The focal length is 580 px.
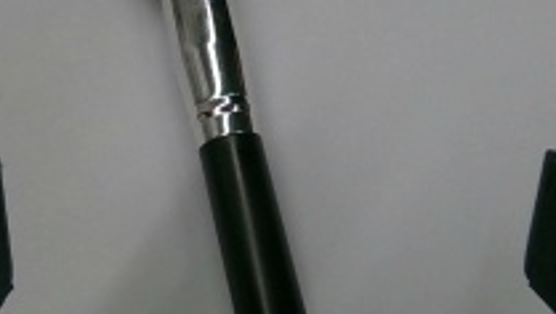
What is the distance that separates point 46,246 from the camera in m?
0.146

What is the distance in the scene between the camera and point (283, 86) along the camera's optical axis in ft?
0.548

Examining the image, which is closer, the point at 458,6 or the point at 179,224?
the point at 179,224

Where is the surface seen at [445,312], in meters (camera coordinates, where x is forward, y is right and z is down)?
(0.149, 0.040, 0.038)

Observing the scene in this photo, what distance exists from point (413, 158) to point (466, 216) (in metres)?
0.020

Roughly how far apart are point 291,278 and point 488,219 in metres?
0.056

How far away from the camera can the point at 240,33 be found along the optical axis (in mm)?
172

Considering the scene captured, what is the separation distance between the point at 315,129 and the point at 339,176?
1.5cm

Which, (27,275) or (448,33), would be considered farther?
(448,33)

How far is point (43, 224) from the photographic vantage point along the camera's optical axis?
14.8 centimetres

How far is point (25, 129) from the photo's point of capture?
0.156 meters

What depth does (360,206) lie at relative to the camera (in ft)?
0.514

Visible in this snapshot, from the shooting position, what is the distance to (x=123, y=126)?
6.26 inches

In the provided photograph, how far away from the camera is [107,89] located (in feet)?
0.534

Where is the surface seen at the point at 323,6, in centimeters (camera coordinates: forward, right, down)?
(17.7, 1.3, -4.6)

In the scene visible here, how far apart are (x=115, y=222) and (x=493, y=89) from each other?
112 mm

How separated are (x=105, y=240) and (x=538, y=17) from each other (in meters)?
0.141

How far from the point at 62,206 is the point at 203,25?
6.2 centimetres

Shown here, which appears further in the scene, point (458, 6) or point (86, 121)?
point (458, 6)

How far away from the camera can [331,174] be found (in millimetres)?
159

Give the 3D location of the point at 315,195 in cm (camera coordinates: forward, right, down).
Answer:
(15.7, 0.9, 1.0)
